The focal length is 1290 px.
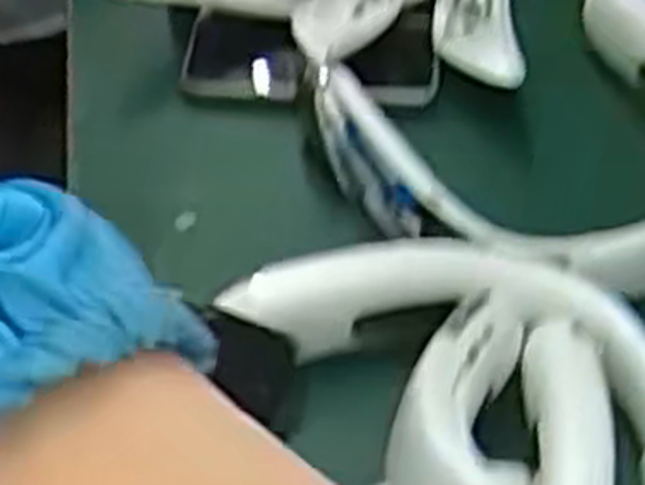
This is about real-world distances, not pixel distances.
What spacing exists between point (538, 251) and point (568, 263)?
1.6 centimetres

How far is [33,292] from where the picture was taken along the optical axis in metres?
0.15

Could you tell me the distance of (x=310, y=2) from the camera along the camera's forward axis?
0.79 metres

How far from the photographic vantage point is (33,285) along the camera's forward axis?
0.481 feet

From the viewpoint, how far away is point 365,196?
28.27 inches

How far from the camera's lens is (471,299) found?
1.990 ft

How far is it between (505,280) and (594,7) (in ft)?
0.71

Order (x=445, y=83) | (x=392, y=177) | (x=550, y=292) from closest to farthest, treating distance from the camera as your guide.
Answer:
(x=550, y=292) → (x=392, y=177) → (x=445, y=83)

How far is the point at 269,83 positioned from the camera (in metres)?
0.82

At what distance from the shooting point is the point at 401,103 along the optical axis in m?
0.76

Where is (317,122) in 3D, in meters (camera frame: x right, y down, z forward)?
(-0.003, -0.068, 0.729)

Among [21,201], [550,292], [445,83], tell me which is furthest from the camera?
[445,83]

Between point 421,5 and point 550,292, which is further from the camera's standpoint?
point 421,5

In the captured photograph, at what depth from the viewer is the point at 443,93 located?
2.467 ft

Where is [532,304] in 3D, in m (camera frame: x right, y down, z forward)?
(0.097, 0.028, 0.599)

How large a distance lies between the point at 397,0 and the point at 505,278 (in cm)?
24.6

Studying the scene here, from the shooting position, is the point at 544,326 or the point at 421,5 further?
the point at 421,5

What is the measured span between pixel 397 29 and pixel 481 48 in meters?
0.06

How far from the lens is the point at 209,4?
0.79 meters

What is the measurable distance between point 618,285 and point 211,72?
31.1cm

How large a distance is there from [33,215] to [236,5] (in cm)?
65.4

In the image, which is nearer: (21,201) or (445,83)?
(21,201)

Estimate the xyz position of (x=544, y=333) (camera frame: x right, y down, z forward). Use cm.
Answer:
(10.2, 4.2, 59.9)
